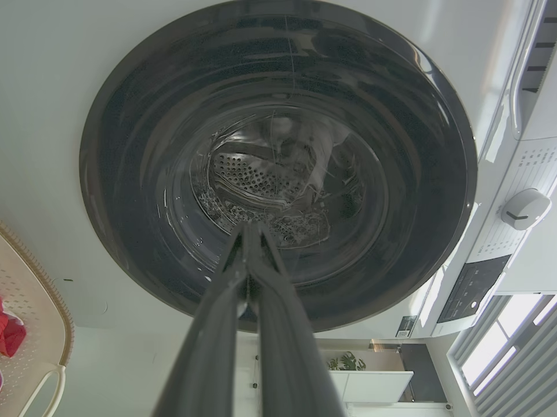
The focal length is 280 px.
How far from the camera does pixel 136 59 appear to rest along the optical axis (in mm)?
289

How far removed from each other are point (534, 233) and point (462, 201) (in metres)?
0.174

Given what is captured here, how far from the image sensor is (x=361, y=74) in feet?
0.989

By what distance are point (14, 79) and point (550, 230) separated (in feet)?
2.414

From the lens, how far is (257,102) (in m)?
0.335

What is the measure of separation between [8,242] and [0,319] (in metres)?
0.129

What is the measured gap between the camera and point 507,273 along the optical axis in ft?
1.566

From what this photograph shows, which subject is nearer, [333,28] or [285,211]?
[333,28]

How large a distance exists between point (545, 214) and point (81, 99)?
59.9 centimetres

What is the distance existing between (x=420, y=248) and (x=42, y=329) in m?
0.578

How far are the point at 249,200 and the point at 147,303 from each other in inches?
11.40

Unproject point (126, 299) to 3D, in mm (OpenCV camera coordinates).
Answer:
(-294, 179, 515)

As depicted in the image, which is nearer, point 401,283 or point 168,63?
point 168,63

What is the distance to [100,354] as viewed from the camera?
71.7 centimetres

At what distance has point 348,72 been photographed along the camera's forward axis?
301 mm

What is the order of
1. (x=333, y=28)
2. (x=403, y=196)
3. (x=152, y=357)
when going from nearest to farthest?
(x=333, y=28), (x=403, y=196), (x=152, y=357)

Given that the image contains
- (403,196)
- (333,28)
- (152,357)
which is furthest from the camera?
(152,357)

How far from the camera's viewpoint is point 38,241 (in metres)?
0.439

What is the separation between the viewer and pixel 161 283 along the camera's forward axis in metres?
0.443

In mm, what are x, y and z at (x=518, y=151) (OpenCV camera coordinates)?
(281, -67, 357)

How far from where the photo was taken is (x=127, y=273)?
0.433m

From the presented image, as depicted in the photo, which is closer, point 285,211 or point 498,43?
point 498,43

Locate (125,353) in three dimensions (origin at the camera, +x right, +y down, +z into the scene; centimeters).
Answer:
(-48.9, 46.8, 83.7)
